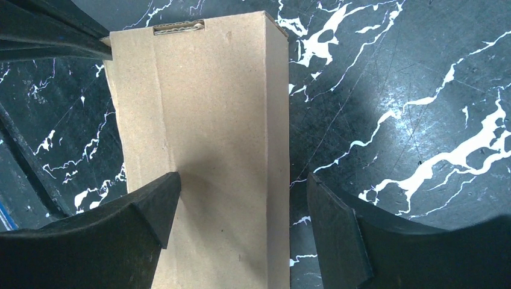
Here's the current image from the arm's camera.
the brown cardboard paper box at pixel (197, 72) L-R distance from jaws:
2 cm to the left
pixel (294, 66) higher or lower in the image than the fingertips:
higher
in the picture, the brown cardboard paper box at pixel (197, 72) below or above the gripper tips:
above
